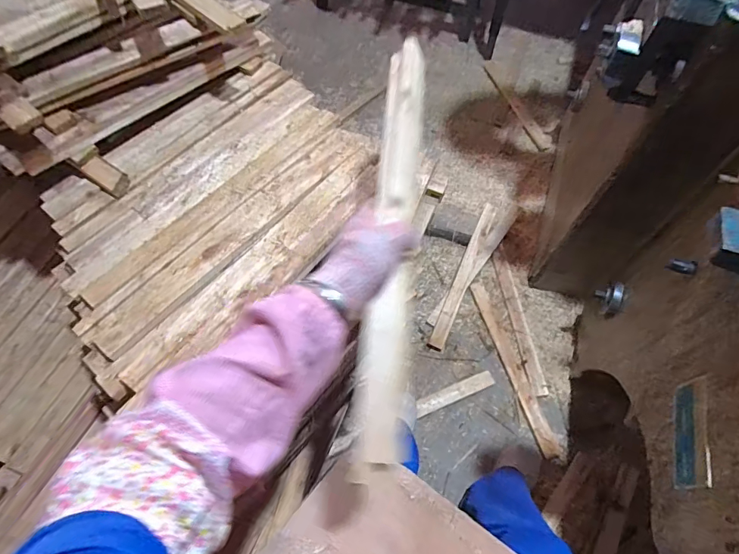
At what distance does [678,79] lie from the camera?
0.669 metres

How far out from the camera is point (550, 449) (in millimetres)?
1044

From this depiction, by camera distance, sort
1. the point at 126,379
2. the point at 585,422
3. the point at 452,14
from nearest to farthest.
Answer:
the point at 126,379, the point at 585,422, the point at 452,14

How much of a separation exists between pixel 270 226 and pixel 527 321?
2.729ft

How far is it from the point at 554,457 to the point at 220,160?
0.981 meters

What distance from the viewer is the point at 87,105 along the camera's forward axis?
0.694m

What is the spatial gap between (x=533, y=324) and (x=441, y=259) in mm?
319

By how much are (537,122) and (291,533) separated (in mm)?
1462

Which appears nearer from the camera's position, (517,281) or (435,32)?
(517,281)

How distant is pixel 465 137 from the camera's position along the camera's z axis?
4.958 feet

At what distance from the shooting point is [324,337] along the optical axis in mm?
396

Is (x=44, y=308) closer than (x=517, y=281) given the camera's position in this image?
Yes

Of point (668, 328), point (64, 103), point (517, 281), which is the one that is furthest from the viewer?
point (517, 281)

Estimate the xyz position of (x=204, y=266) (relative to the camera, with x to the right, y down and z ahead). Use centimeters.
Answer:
(-22.9, -1.5, 62.5)

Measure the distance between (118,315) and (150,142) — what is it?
334 millimetres

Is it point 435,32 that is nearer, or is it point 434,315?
point 434,315

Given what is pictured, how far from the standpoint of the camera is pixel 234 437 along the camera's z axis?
0.344m

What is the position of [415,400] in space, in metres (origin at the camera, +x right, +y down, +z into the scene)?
(0.115, 0.306, 1.076)

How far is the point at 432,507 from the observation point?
0.589m

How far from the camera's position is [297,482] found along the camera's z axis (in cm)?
77.5

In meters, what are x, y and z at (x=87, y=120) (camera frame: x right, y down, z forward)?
(-0.434, -0.241, 0.698)

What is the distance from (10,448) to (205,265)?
0.511m

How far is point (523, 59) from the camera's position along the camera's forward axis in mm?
1666
